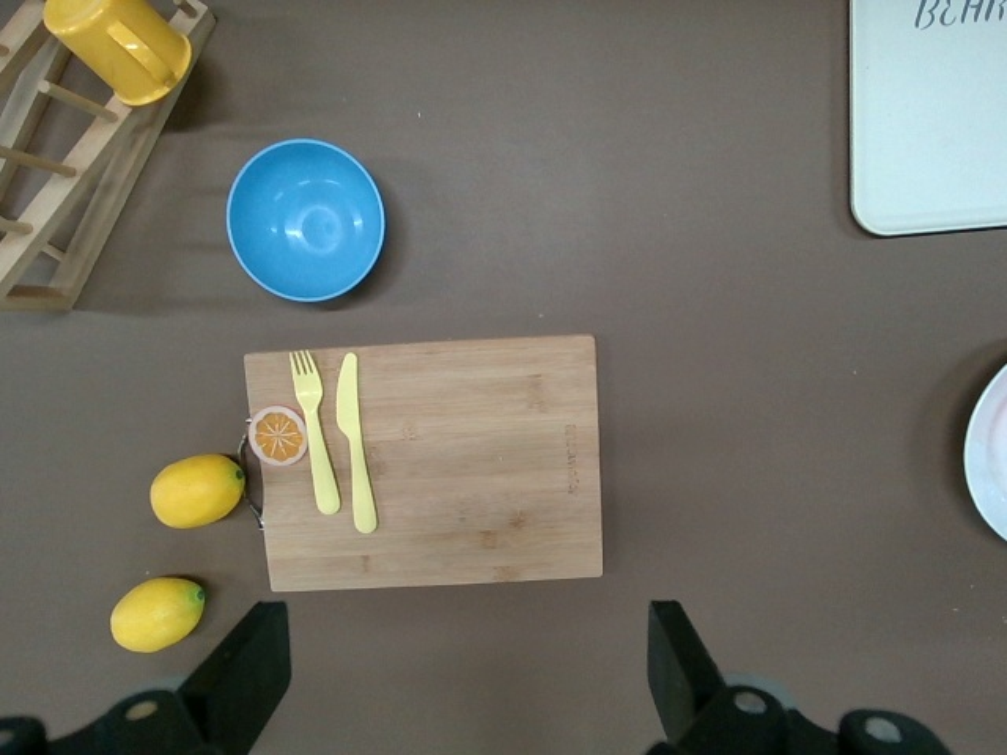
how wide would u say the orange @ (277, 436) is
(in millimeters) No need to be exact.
about 54 mm
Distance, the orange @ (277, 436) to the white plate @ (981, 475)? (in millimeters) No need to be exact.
about 665 mm
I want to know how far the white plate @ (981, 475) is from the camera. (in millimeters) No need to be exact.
about 571 mm
